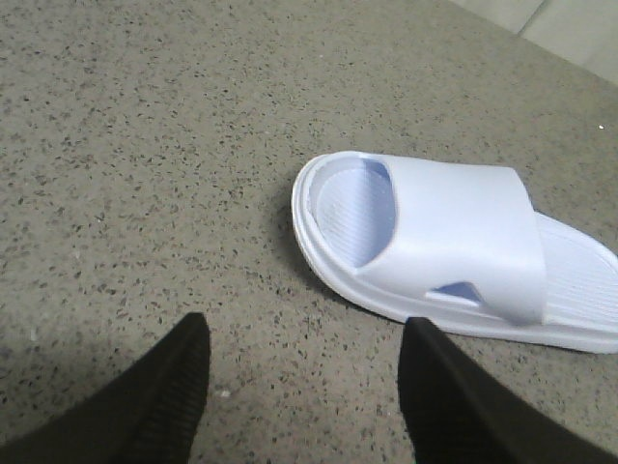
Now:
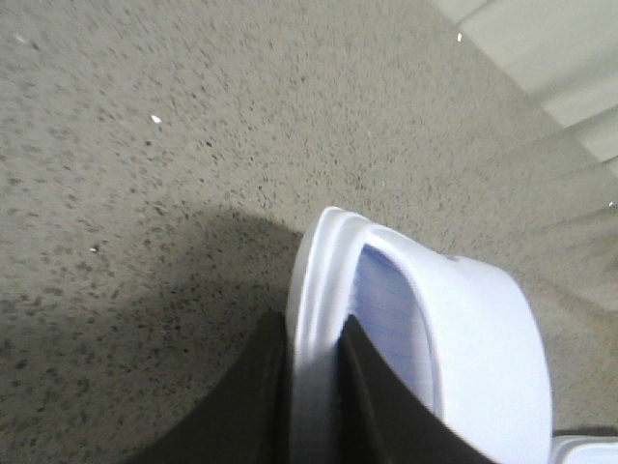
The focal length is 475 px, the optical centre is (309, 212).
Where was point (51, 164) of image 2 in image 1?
[164, 95]
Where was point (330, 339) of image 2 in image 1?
moved
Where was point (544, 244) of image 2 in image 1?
out of view
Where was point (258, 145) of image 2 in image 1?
[309, 99]
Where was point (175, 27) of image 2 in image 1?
[248, 31]
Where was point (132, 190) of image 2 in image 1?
[214, 114]
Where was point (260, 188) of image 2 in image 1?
[310, 124]
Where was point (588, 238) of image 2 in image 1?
out of view
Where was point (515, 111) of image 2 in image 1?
[602, 98]
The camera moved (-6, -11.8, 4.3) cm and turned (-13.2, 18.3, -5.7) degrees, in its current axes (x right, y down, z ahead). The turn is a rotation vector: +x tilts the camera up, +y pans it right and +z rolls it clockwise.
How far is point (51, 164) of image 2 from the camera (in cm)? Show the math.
Same point in image 1: (164, 95)
Lens distortion: small
With the camera's turn undone = (164, 95) rotated by (13.2, -18.3, 5.7) degrees = (-32, -93)
Shift in y = -93 - 164 = -257 px
Pixels from centre = -93 - 212 = -305 px
Depth = (focal length × move down - pixels from centre × move ahead) / shift = (475 × (-11.8) - (-305) × 4.3) / (-257) = (-5605 - (-1311.5)) / (-257) = -4293.5 / (-257) = 16.7 cm
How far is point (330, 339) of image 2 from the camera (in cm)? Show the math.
Same point in image 1: it moved, so can't triangulate
Estimated depth ≈ 10.4 cm
